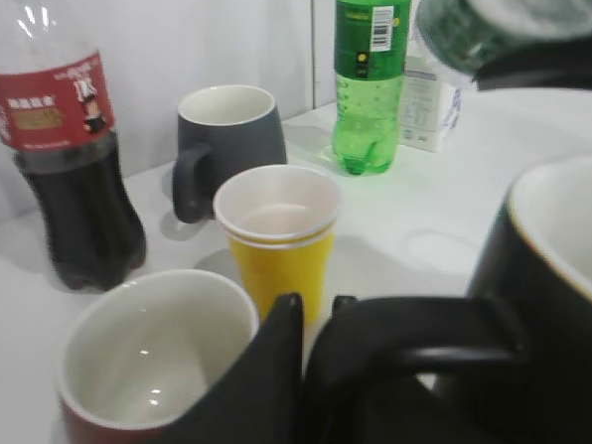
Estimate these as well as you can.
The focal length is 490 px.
[INFO] distance from camera to the dark-grey mug at 230,138: 36 cm
[INFO] reddish-brown mug position in the image: 147,366
[INFO] the cola bottle depth value: 28 cm
[INFO] depth of the spot at 47,296: 34 cm
[INFO] distance camera to the spot at 24,110: 26 cm
[INFO] green soda bottle pixel: 370,67
